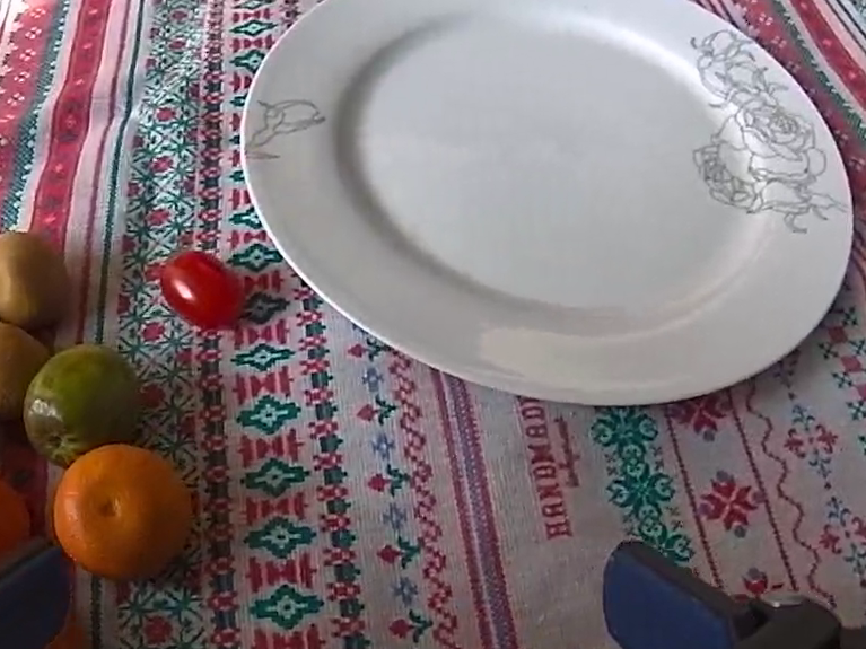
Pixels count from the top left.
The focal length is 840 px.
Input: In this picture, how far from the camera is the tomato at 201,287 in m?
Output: 0.234
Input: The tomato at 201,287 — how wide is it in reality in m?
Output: 0.026
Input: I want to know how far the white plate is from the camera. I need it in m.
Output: 0.264
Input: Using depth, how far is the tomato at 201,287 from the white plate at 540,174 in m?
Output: 0.115
